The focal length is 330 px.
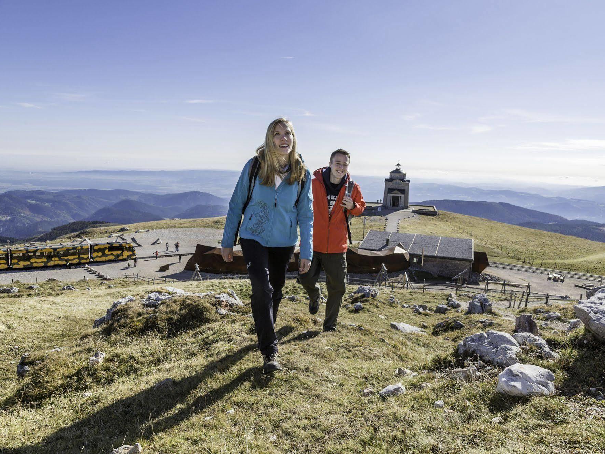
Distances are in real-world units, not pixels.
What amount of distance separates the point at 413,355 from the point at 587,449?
3369 millimetres

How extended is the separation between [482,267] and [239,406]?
32.4 metres

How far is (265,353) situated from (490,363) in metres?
3.12

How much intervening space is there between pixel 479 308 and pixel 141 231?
55.3 meters

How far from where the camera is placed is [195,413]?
12.3 feet

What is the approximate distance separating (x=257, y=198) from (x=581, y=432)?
407cm

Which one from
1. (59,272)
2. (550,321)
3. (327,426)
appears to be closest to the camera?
(327,426)

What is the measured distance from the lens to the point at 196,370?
4.83m

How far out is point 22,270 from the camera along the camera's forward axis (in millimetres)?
32888

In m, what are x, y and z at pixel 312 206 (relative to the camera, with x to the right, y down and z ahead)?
(0.21, -0.40, 6.31)

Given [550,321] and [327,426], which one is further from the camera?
[550,321]

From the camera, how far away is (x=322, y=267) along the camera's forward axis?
6827 millimetres

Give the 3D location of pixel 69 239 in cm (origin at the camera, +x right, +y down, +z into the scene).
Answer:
(-3805, 210, 5580)

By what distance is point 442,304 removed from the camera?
538 inches

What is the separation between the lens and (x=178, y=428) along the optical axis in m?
3.43

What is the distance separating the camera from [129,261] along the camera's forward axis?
3639 centimetres

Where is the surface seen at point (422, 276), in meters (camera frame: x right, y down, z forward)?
(11.29, 4.63, 30.55)

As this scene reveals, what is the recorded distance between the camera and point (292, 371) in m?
4.50

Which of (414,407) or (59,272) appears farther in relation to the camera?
(59,272)

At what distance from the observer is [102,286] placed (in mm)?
22720

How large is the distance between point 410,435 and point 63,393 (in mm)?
4623

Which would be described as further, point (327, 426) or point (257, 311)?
point (257, 311)

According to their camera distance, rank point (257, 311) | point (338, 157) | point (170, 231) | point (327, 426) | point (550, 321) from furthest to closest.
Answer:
point (170, 231)
point (550, 321)
point (338, 157)
point (257, 311)
point (327, 426)
